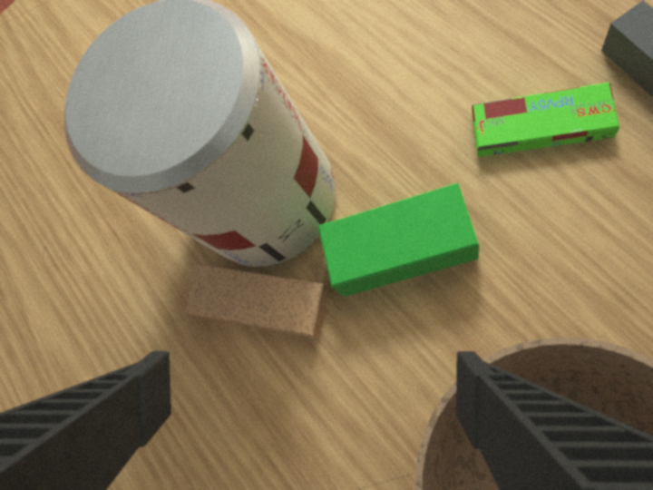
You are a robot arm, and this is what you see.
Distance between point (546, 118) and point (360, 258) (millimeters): 106 millimeters
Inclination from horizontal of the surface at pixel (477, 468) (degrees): 0 deg
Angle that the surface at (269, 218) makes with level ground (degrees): 90 deg
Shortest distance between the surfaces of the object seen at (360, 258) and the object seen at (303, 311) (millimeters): 6 millimeters
